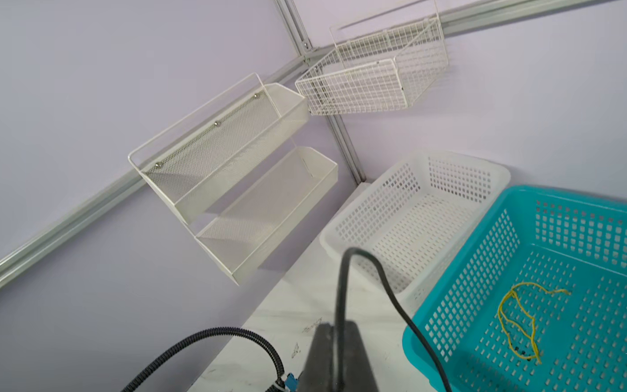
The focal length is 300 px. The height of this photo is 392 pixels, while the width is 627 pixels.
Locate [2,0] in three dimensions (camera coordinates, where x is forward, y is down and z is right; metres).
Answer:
(0.456, -0.275, -0.463)

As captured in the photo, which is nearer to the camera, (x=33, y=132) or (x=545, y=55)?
(x=545, y=55)

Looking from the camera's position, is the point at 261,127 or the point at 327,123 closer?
the point at 261,127

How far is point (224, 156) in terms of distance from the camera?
67.5 centimetres

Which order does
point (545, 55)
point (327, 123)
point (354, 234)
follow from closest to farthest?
point (545, 55)
point (354, 234)
point (327, 123)

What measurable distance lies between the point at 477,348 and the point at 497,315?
61 mm

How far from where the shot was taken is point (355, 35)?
65.0 cm

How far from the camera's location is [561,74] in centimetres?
42.8

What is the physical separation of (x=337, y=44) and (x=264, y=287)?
617 mm

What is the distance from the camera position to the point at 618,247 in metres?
0.42

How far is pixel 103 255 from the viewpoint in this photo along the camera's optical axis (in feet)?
1.96

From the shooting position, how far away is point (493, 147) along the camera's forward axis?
592mm

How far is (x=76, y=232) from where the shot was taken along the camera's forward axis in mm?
550

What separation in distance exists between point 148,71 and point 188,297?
1.504ft

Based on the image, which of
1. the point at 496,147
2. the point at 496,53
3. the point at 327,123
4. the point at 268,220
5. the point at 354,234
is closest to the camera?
the point at 496,53

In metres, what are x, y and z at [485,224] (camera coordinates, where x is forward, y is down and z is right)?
(0.495, 0.044, 0.293)

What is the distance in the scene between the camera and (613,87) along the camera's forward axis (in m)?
0.40

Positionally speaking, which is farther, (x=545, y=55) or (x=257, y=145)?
(x=257, y=145)

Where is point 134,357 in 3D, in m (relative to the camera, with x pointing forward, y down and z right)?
(0.672, 0.303, -0.362)

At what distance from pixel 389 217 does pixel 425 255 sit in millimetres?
138

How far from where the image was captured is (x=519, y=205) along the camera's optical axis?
515 mm

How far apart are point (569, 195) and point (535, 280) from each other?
0.474 ft

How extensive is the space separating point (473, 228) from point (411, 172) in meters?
0.27
